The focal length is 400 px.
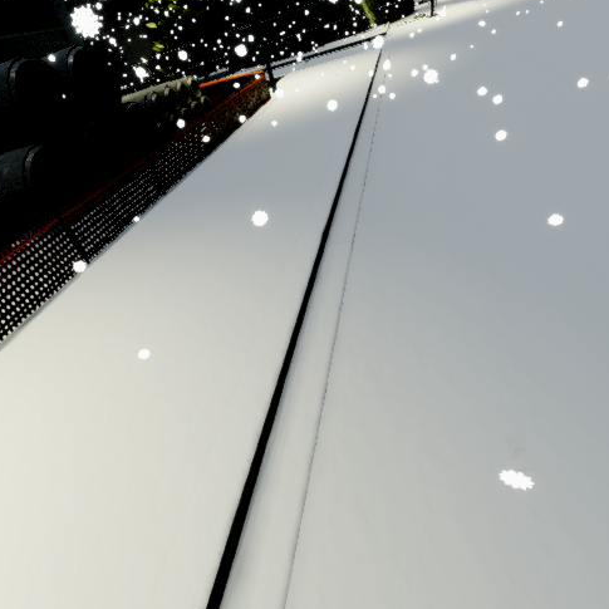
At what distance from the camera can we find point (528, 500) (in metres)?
2.71

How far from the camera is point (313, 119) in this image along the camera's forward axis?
11.8 metres

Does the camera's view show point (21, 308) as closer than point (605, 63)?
Yes

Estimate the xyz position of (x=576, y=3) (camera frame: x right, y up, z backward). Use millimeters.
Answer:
(11886, 13237, -17837)

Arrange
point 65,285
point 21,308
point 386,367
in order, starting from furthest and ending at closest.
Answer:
point 65,285, point 21,308, point 386,367

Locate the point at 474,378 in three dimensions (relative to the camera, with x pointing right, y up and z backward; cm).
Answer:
(144, -63, -354)

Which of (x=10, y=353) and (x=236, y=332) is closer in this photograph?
(x=236, y=332)

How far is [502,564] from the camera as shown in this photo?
2472 millimetres

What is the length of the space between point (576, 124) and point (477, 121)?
2.01 meters

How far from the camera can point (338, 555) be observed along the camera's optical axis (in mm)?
2688

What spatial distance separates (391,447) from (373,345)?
3.79 feet

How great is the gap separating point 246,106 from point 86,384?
42.5 ft

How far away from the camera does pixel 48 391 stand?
4398mm

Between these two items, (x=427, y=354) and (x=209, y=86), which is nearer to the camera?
(x=427, y=354)

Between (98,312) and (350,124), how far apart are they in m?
7.67

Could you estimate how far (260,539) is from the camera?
2815mm

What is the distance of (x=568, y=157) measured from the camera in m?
6.39

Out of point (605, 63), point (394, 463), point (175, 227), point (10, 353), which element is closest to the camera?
point (394, 463)

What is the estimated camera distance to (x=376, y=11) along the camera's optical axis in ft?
106

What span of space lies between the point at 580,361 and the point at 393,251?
2559mm

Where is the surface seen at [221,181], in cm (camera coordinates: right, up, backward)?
(-195, 287, -917)

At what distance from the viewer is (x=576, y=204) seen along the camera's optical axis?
529 cm

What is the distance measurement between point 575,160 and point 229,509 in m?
6.82
